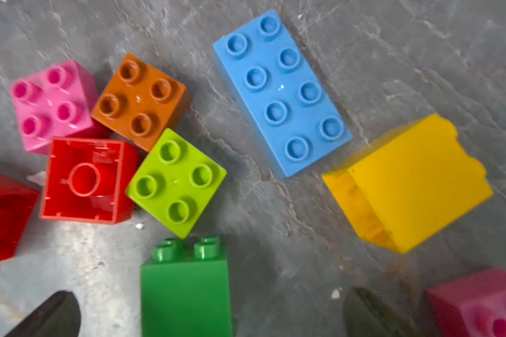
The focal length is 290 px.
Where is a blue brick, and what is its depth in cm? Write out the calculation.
Position in the image: (265, 70)
Endpoints: (245, 113), (314, 72)
Apparent size = sqrt((314 - 245)^2 + (113 - 72)^2) = 80 px
True size ≈ 3.3 cm
Distance = focal length * true size / apparent size = 290 * 3.3 / 80 = 12.0 cm
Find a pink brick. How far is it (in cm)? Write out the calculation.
Position in the image: (53, 96)
Endpoints: (45, 70), (66, 136)
Apparent size = sqrt((66 - 45)^2 + (136 - 70)^2) = 69 px
True size ≈ 2.8 cm
Distance = focal length * true size / apparent size = 290 * 2.8 / 69 = 11.8 cm
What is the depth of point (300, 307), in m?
0.12
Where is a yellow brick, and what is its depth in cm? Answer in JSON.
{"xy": [410, 183], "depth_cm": 10.0}
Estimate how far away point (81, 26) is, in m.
0.15
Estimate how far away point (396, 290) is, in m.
0.12
